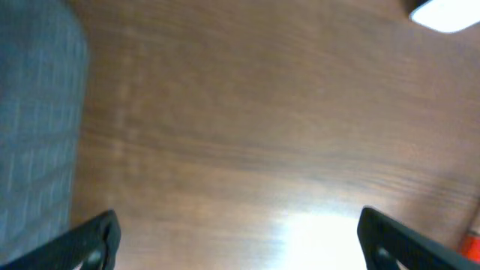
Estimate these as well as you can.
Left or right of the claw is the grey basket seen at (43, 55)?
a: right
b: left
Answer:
b
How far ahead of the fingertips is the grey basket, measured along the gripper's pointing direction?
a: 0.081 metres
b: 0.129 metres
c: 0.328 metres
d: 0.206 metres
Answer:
b
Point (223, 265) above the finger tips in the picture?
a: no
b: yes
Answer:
a
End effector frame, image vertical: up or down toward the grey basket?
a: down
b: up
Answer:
b
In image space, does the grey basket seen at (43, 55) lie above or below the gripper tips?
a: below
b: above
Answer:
b
